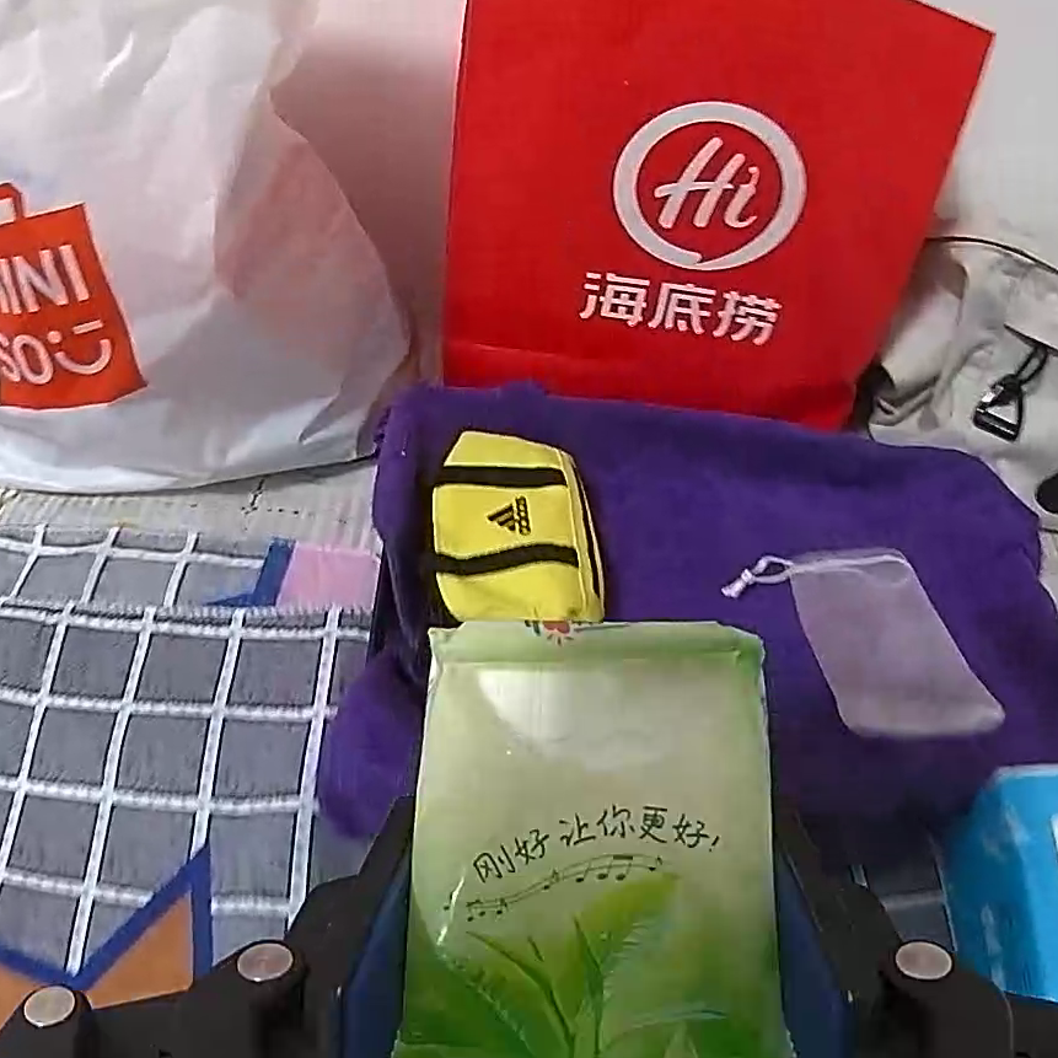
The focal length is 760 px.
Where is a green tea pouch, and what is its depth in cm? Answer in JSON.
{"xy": [592, 972], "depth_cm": 8.9}
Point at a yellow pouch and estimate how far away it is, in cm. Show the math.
Pixel: (511, 511)
Edge pixels: (433, 526), (593, 527)
Size in pixels = √((593 - 433)² + (527 - 526)²) = 160 px
True size ≈ 6.7 cm
Depth = focal length · true size / size in pixels = 760 · 6.7 / 160 = 31.8 cm
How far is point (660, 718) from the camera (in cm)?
10.2
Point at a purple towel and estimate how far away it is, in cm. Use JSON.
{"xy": [688, 495], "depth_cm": 37.7}
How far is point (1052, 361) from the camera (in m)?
0.361
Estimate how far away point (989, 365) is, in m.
0.380
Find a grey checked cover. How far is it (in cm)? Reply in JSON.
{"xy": [60, 728], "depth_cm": 25.1}
